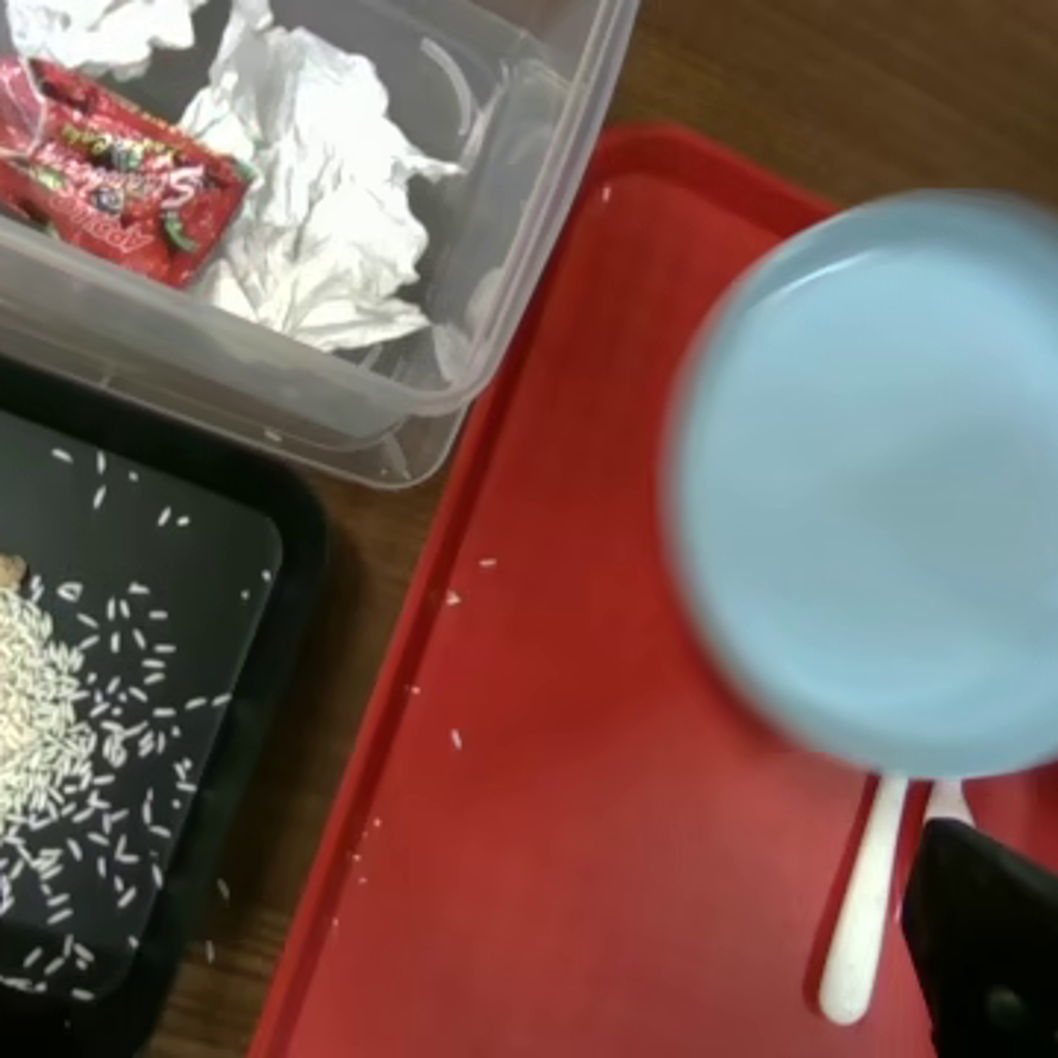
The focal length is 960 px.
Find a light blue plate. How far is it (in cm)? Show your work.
Location: (950, 454)
Endpoints: (947, 195), (947, 774)
Span in pixels = 774 - 195 = 579 px
True span ≈ 19.3 cm
Depth = focal length · true span / span in pixels = 960 · 19.3 / 579 = 32.0 cm
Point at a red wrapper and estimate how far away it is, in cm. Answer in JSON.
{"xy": [74, 160], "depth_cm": 30.0}
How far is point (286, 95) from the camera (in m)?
0.326
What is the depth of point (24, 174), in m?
0.296
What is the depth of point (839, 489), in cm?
32.8
